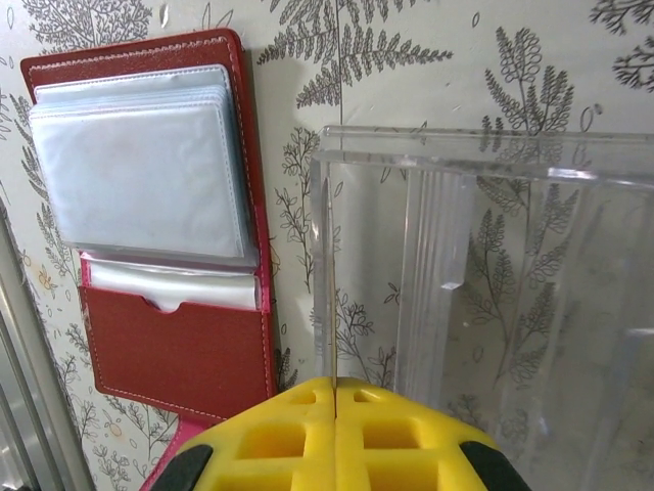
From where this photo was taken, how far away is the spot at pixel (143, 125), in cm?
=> 14.1 cm
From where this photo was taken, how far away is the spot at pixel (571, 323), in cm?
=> 12.1 cm
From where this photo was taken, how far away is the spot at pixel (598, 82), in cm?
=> 10.1 cm
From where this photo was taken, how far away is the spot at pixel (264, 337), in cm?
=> 15.9 cm
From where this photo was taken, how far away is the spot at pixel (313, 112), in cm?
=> 13.0 cm
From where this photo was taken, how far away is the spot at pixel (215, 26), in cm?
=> 13.3 cm
